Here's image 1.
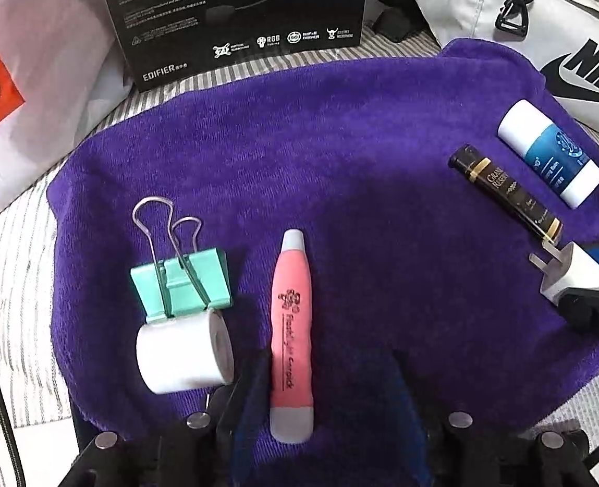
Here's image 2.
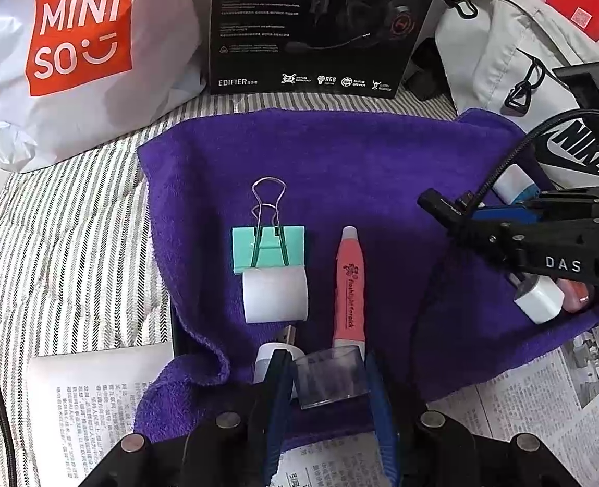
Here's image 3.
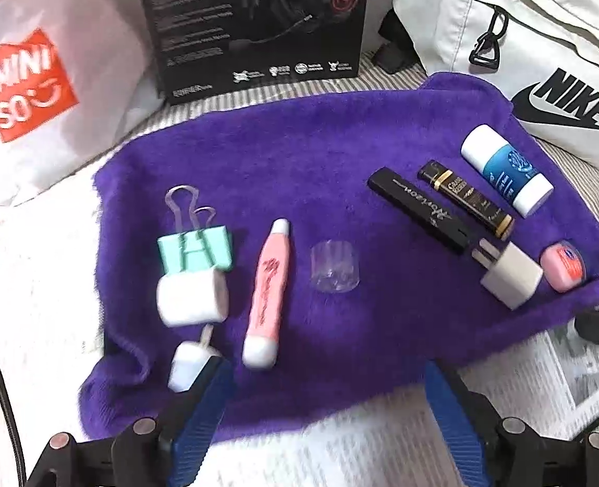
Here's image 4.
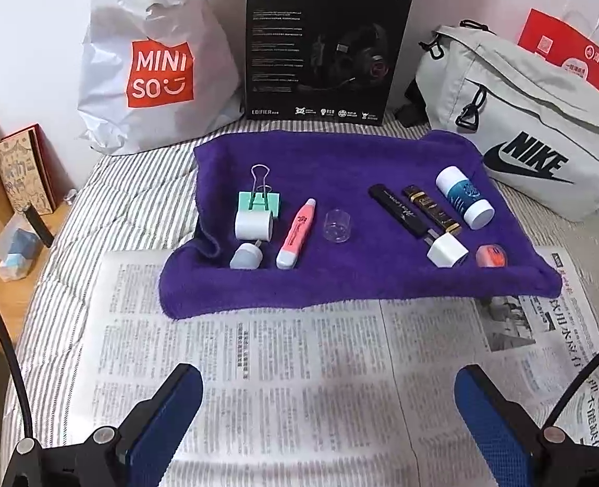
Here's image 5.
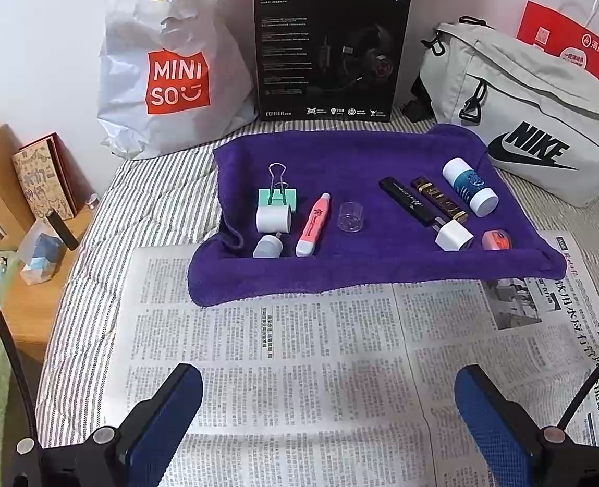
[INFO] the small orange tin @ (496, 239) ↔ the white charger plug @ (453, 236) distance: 56 mm
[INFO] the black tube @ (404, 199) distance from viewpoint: 345 mm
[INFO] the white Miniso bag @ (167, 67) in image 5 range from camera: 334 mm
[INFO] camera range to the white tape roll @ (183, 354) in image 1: 101 mm
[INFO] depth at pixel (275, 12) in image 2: 238 mm
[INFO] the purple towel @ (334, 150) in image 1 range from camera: 180 mm
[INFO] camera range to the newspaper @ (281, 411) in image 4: 207 mm
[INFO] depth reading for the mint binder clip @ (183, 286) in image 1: 128 mm
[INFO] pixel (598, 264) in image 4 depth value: 316 mm
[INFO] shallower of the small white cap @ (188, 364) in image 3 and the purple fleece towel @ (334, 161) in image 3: The small white cap
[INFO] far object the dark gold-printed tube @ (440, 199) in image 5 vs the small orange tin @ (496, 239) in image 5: The dark gold-printed tube
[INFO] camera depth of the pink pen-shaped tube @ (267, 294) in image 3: 167 mm
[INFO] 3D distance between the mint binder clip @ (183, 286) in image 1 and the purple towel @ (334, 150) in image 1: 111 mm
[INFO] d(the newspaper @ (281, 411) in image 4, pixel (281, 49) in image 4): 418 mm
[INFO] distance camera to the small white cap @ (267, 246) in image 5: 293 mm
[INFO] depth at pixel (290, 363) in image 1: 112 mm
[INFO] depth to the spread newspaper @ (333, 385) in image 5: 233 mm
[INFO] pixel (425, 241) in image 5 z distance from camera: 319 mm
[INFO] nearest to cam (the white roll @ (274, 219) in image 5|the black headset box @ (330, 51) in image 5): The white roll
